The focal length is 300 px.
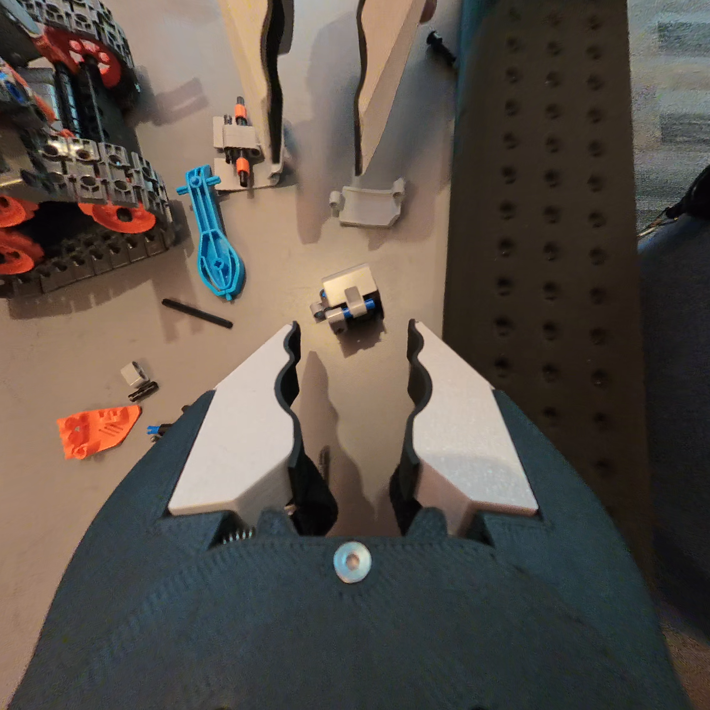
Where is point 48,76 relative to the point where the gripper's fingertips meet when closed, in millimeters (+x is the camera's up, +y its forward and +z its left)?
(141, 16, 173)

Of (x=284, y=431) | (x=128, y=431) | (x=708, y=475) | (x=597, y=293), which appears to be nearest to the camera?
(x=284, y=431)

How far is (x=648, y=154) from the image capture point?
4.228 ft

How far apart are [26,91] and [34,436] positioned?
0.179m

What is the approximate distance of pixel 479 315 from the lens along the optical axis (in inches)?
6.09

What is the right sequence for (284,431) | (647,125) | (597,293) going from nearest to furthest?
(284,431) → (597,293) → (647,125)

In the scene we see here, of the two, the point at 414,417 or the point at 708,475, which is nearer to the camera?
the point at 414,417

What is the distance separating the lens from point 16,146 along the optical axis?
0.359 ft

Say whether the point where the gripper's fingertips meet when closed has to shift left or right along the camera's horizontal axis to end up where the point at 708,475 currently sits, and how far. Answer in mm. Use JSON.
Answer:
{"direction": "right", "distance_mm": 146}

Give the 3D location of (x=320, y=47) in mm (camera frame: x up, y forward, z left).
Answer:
(219, 212, 25)

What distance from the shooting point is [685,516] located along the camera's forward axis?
132mm

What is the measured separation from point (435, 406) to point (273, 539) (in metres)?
0.053

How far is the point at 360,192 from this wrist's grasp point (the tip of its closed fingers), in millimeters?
95

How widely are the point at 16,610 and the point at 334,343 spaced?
23.3cm

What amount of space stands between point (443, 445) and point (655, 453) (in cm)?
14.0

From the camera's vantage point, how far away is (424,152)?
19.4 cm

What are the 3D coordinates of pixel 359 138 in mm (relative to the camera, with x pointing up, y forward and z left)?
(95, 130, -2)

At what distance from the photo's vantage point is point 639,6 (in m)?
1.406

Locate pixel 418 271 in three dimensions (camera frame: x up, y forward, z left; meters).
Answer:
(0.051, 0.182, -0.039)

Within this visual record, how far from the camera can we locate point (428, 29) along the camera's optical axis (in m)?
0.208

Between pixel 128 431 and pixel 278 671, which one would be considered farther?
pixel 128 431

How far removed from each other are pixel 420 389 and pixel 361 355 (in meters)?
0.079

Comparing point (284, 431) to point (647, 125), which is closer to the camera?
point (284, 431)

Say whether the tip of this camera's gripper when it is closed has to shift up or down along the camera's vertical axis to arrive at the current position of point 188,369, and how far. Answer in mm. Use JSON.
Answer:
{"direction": "down", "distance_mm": 24}

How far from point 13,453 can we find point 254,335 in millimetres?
162

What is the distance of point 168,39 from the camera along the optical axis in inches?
8.74

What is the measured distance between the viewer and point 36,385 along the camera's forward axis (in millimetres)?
187
